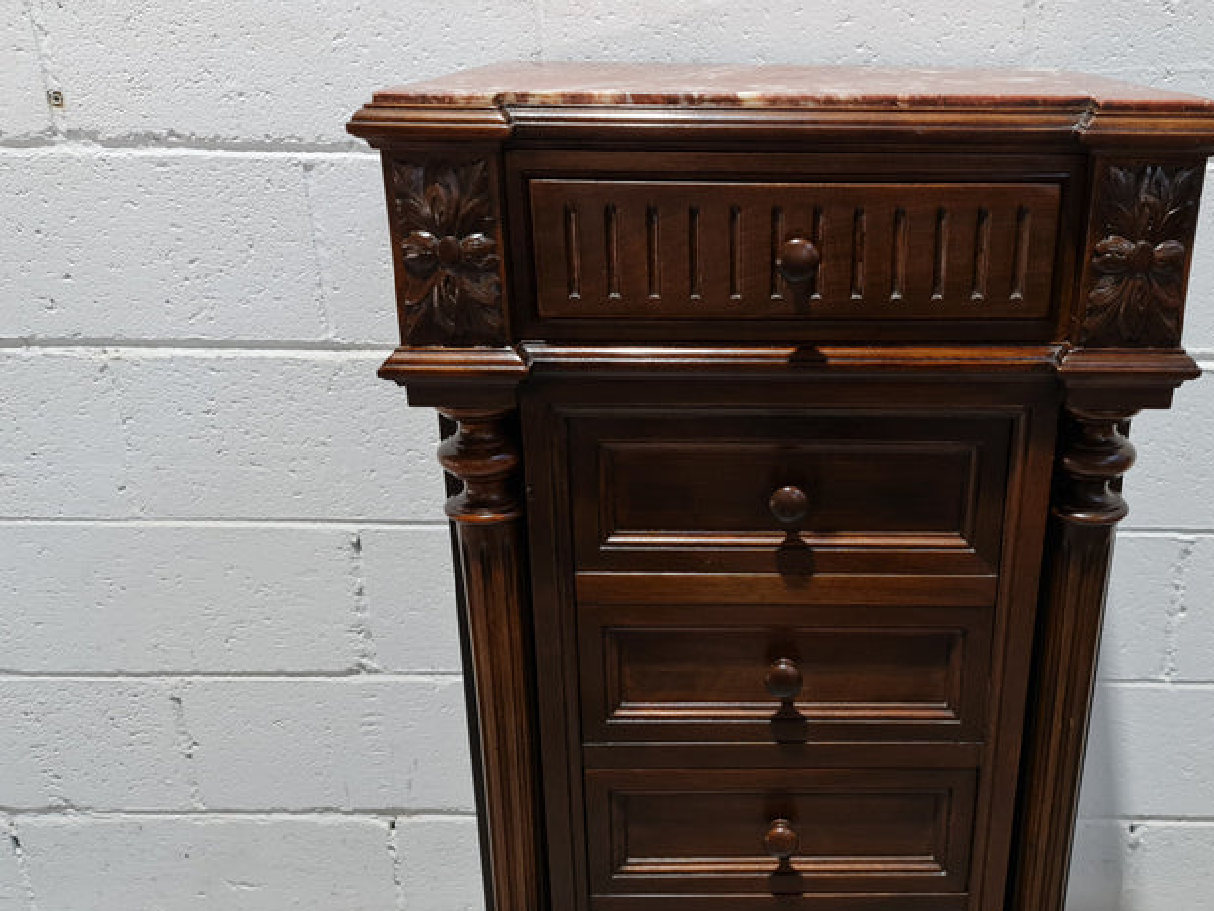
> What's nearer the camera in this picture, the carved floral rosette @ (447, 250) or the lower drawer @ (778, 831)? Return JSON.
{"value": "carved floral rosette"}
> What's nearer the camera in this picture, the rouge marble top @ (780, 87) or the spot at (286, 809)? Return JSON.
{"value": "rouge marble top @ (780, 87)"}
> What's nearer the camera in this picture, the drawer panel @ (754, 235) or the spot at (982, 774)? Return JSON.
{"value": "drawer panel @ (754, 235)"}
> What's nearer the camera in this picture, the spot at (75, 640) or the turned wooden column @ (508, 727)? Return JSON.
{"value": "turned wooden column @ (508, 727)"}
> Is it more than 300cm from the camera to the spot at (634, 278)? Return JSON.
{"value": false}
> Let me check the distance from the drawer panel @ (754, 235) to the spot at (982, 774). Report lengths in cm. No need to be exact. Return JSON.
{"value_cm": 47}
